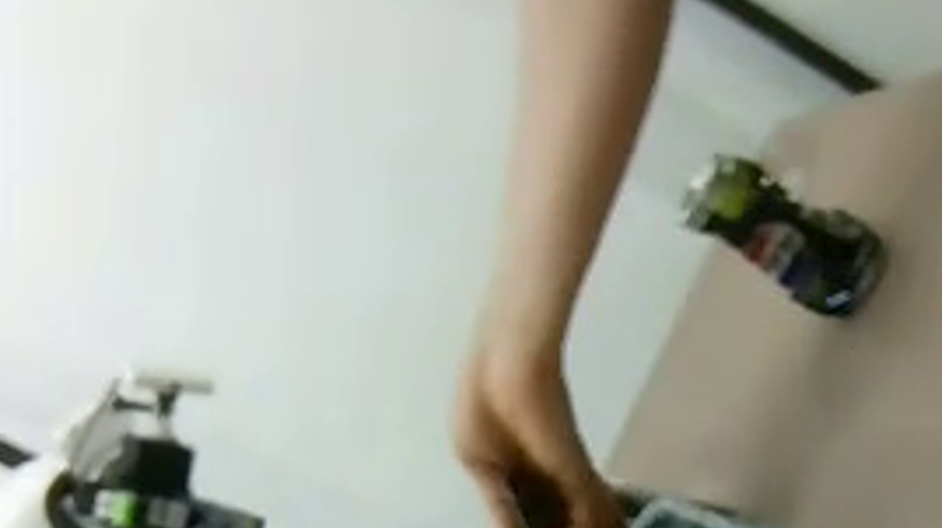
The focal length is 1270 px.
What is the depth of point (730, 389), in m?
0.951
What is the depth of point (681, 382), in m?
1.066
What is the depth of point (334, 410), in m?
1.644
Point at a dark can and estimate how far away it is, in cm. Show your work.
Position in the image: (821, 257)
Edges: (694, 181), (871, 288)
Apparent size = √((871 - 694)² + (288 - 181)²) = 207 px
Real size ≈ 13.3 cm
Depth = focal length × real size / apparent size = 1270 × 13.3 / 207 = 81.6 cm
